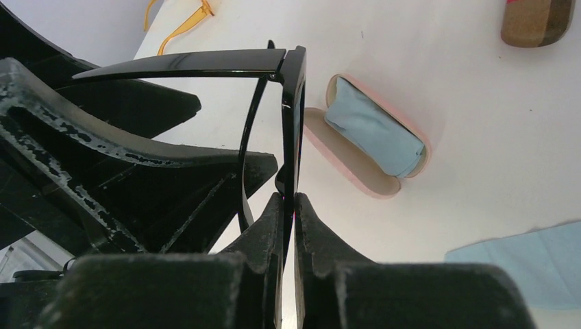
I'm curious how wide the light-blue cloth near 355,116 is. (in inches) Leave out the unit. 2.1
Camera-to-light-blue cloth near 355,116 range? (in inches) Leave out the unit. 14.4
